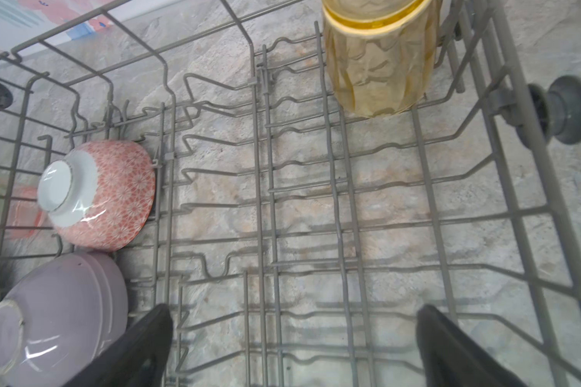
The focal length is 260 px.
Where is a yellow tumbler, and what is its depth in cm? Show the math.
Pixel: (380, 41)
Edges: (323, 29), (437, 29)
Size in pixels = 437 − 323 = 114 px
Actual size ≈ 6.7 cm
Depth = focal length × actual size / size in pixels = 260 × 6.7 / 114 = 15.3 cm
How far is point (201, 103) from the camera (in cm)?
28.7
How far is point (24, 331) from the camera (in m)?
0.20
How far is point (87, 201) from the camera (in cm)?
23.5
